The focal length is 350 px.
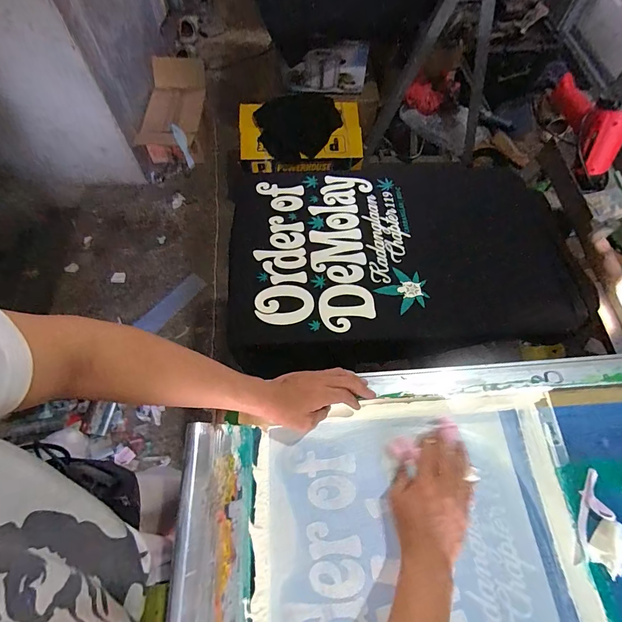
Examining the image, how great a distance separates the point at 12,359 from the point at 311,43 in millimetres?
2021

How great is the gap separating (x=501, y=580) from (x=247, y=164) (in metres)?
1.707

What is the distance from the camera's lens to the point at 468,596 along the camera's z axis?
0.425m

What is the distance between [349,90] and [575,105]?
143.4cm

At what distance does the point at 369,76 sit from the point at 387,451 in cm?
212.3

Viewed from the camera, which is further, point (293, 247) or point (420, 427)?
point (293, 247)

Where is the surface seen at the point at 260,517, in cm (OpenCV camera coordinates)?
(-6.7, 27.4, 46.2)

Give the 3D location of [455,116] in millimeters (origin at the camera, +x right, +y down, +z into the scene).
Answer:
(862, -1159, 2076)

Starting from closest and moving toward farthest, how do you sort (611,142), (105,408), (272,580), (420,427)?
1. (272,580)
2. (420,427)
3. (611,142)
4. (105,408)

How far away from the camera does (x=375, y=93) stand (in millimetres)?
2012

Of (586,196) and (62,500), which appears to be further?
(586,196)

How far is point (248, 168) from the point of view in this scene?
1694mm

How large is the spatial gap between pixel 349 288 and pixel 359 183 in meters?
0.283

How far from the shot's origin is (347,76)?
1921mm

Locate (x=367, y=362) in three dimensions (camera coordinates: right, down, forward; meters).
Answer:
(0.099, 0.089, 0.606)

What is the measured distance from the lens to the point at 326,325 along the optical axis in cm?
61.5

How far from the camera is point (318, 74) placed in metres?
1.847

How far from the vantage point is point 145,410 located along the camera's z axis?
141.2 cm

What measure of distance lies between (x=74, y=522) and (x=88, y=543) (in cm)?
3.3

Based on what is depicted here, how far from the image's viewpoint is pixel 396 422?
1.704ft

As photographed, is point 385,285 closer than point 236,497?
No

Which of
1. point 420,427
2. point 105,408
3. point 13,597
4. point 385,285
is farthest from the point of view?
point 105,408

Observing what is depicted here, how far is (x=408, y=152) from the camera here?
210.9 cm
